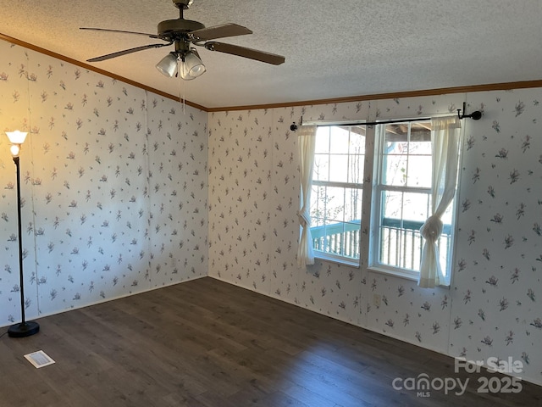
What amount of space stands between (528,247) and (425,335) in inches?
47.2

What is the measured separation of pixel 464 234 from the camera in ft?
11.6

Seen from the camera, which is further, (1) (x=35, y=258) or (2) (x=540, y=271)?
(1) (x=35, y=258)

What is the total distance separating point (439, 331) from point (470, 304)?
15.6 inches

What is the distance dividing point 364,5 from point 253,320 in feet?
10.4

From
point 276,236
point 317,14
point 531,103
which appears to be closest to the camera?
point 317,14

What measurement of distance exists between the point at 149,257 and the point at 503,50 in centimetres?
432

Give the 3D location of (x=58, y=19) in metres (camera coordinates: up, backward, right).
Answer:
(1.44, -3.29, -1.66)

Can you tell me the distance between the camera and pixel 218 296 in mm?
5145

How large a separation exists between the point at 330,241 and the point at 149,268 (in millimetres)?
2323

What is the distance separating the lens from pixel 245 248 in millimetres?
5488

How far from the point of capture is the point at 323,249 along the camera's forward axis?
4.75 metres

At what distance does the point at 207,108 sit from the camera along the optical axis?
18.8 ft

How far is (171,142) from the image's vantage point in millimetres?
5402

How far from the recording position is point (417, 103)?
12.4 ft

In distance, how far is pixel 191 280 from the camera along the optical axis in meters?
5.79

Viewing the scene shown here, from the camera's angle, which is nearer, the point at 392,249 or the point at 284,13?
the point at 284,13

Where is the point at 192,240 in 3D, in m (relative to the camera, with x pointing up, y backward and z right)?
(-0.51, -5.81, -1.08)

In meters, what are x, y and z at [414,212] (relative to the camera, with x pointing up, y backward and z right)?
(-0.08, -3.95, 1.34)

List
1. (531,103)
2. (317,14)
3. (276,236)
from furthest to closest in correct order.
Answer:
(276,236), (531,103), (317,14)

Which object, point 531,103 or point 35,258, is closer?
point 531,103

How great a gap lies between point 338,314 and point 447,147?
2049mm

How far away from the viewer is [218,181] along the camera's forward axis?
5.79 meters
